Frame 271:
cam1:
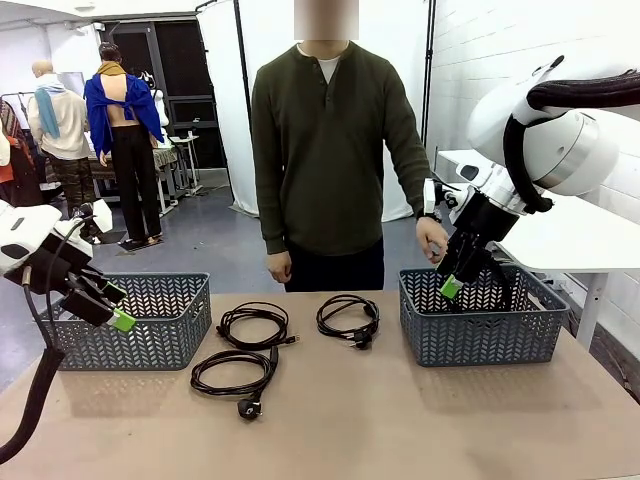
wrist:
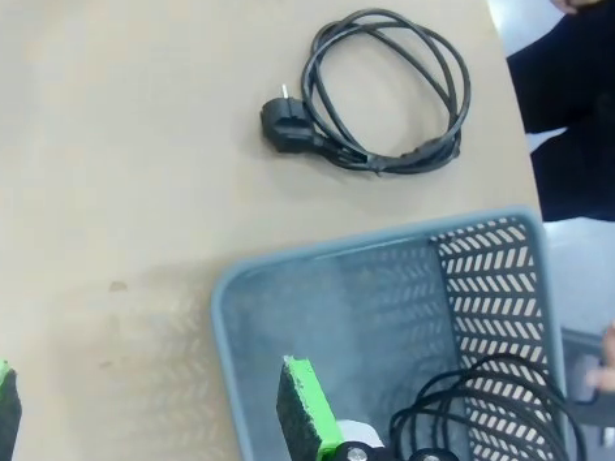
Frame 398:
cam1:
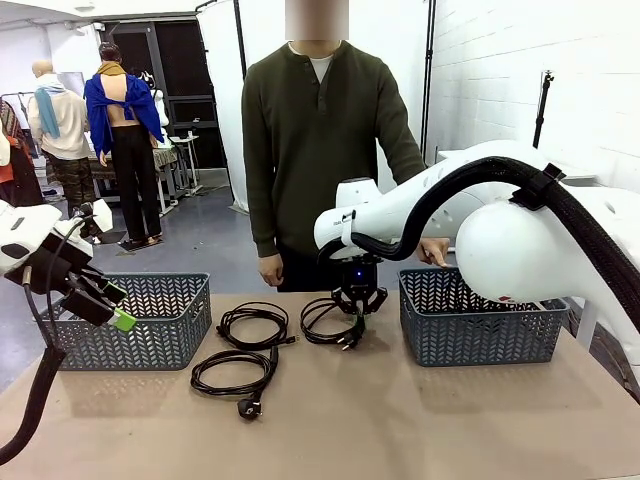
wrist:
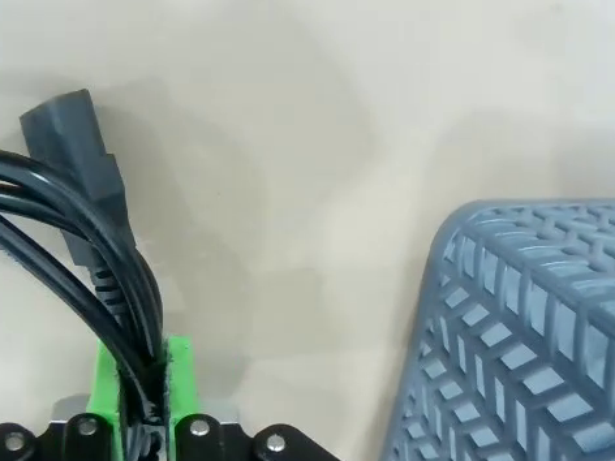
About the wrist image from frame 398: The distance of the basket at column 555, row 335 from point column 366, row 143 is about 7.7 cm.
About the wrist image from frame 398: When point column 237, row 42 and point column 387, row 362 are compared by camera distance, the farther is point column 387, row 362.
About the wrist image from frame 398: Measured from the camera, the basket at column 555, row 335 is 11.3 cm away.
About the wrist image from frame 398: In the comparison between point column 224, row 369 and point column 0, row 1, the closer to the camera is point column 0, row 1.
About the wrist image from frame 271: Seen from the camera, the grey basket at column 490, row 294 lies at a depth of 35.2 cm.
